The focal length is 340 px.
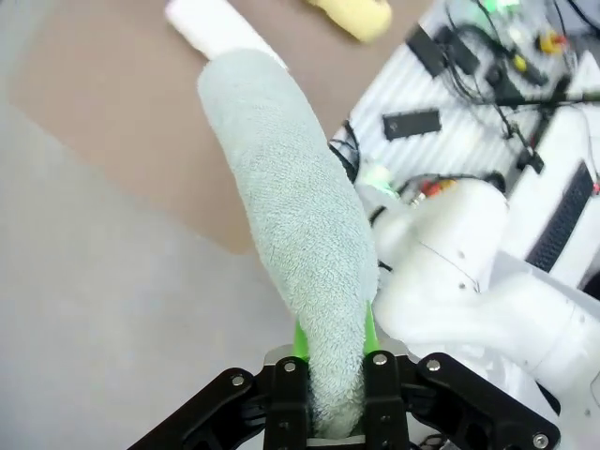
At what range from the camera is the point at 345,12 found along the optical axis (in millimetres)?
474

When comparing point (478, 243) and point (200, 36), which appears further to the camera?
point (200, 36)

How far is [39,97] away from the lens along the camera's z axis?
0.451 metres

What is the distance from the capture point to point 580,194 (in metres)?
0.836

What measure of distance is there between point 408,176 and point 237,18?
0.530 meters

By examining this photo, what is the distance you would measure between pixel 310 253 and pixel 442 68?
0.784 m

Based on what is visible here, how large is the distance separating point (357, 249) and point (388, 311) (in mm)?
337

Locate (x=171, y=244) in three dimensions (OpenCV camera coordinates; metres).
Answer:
(-0.500, 0.063, 1.279)

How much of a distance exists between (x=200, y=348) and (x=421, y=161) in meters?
1.191

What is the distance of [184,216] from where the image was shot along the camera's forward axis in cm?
56.2

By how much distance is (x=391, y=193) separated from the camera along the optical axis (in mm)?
721

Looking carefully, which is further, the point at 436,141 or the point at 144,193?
the point at 436,141

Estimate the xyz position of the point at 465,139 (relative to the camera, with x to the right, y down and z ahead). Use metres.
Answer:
(0.435, -0.231, 0.791)

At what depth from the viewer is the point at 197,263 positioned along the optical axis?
1318 mm

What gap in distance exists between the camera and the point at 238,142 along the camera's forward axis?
6.99 inches

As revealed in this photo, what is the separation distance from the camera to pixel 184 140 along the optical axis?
1.741ft

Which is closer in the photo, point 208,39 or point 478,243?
point 478,243

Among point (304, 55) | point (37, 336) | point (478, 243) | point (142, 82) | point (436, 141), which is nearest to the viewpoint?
point (478, 243)

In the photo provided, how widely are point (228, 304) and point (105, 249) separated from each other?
563mm

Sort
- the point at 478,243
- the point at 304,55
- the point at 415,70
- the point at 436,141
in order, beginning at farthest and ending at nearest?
1. the point at 436,141
2. the point at 415,70
3. the point at 304,55
4. the point at 478,243

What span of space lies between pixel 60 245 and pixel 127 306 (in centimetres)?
39.4

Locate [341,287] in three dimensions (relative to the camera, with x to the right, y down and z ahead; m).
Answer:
(0.016, 0.022, 0.124)

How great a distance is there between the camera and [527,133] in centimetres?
81.8
